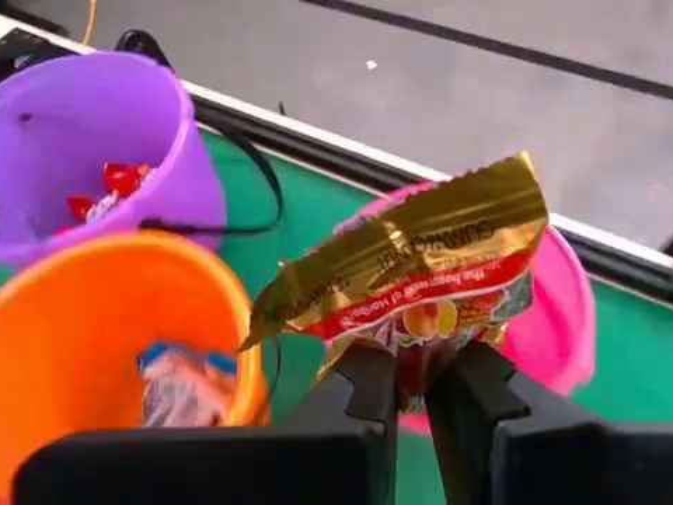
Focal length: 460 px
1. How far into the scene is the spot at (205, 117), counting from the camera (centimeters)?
Roughly 50.0 cm from the viewpoint.
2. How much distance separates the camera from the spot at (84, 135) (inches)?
About 16.1 in from the camera.
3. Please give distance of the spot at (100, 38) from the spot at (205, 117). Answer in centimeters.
My estimate is 199.2 cm.
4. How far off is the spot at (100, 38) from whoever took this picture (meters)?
Around 2.091 m.
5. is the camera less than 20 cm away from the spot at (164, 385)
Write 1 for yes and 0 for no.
0
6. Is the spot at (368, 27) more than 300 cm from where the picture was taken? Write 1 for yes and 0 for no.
0
